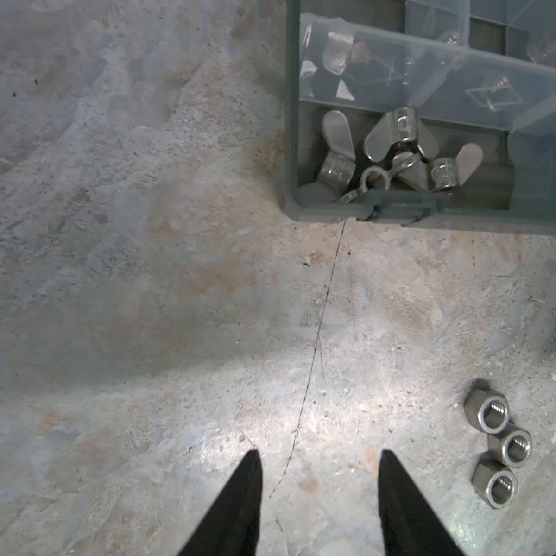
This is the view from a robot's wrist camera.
So the gripper's too far from the silver nut near (x=494, y=481) — which way should it move in the image, up or down? -> down
Please indicate whether the gripper jaws are to the right or left of the gripped nut near (x=488, y=412) in the image. -> left
gripper close to the silver nut near (x=494, y=481): should it move right or left to back off? -> left
